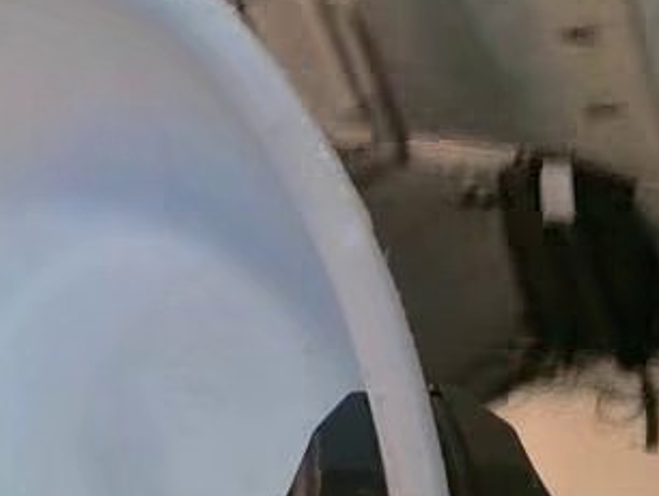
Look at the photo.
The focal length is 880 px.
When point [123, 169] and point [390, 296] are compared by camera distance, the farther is point [123, 169].
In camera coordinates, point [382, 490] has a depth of 72 mm.
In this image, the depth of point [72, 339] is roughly 138 mm.
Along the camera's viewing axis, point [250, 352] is 117 mm out.
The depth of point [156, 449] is 128 mm.
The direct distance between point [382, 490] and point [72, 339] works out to 81 mm.
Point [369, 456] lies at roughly 75 mm from the camera.
